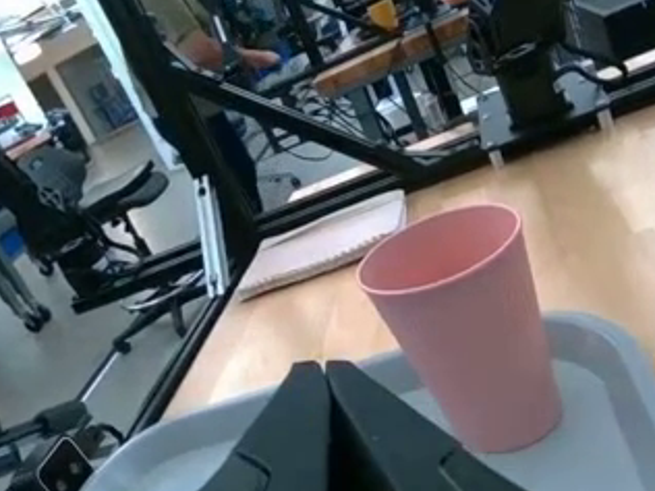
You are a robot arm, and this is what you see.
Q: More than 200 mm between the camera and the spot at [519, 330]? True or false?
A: true
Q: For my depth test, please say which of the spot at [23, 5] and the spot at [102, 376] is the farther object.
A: I think the spot at [23, 5].
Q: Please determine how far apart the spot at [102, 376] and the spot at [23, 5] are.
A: 3520 mm or so.
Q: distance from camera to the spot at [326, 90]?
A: 2194 mm or so.
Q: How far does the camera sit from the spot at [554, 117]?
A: Its depth is about 708 mm.
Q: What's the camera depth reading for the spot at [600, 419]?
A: Maybe 336 mm.
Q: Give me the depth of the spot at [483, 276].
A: It's 295 mm away.
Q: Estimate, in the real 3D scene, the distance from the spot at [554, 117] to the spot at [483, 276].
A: Just about 466 mm.
